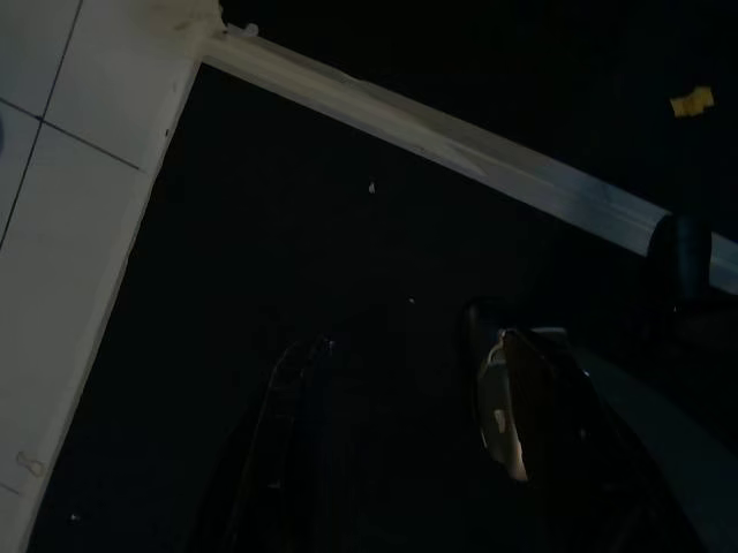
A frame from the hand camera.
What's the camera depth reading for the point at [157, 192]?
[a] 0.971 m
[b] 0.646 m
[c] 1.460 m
b
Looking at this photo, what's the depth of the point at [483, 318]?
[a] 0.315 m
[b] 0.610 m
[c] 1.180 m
b
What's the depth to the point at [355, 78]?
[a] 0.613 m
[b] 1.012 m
a
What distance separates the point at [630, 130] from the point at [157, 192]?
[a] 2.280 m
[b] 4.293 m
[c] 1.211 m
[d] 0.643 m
d
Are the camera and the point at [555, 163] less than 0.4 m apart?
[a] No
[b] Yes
a
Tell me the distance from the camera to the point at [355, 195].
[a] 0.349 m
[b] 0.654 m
b
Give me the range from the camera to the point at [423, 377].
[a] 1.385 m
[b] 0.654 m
b
